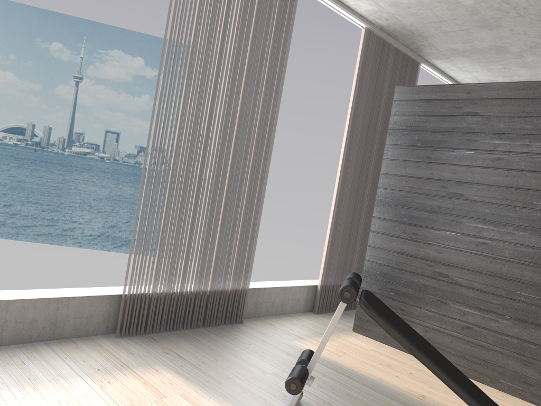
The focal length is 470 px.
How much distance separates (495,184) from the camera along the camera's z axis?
3363mm

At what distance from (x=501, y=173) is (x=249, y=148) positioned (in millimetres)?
1832

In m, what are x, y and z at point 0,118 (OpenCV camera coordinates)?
(-16.80, -5.28, 29.19)

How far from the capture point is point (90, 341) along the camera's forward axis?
2.86 meters

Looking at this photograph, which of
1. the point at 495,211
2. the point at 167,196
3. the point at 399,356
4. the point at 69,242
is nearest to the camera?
the point at 167,196

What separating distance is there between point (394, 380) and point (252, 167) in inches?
70.9

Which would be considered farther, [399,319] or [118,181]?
[118,181]

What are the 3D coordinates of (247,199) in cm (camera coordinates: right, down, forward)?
(-18, -3, 361)

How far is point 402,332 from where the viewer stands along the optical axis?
2.04 meters

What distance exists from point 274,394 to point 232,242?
1294 mm

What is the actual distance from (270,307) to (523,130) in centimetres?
241

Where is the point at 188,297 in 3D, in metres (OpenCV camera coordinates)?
(-0.59, 0.68, 3.36)

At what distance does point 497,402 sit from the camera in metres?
2.99

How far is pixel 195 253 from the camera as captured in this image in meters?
3.35

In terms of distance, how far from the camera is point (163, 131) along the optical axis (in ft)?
9.87

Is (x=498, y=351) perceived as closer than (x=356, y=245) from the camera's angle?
Yes

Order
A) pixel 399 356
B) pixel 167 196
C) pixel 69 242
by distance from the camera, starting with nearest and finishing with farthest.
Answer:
pixel 167 196, pixel 399 356, pixel 69 242

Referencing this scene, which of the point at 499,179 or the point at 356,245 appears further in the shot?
the point at 356,245

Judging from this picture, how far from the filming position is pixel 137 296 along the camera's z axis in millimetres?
3042

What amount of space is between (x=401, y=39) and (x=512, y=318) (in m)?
2.81

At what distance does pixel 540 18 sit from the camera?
3670 millimetres

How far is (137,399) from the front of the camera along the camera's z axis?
2.25 m

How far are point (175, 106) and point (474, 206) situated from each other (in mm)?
2255
